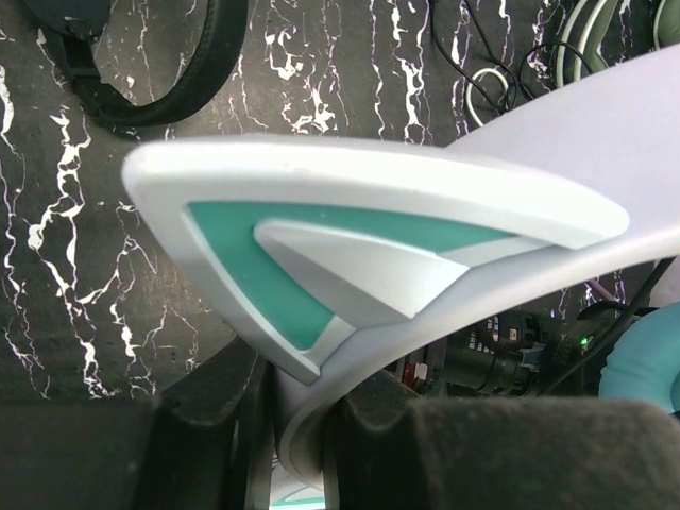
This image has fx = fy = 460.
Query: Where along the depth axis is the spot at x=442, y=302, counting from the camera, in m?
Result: 0.069 metres
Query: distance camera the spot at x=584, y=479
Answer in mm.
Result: 32 millimetres
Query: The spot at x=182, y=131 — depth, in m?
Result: 0.383 metres
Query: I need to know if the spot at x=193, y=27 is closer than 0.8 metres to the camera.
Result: yes
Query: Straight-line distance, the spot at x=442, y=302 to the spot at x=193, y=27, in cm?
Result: 38.4 centimetres
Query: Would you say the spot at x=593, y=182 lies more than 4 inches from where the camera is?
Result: no
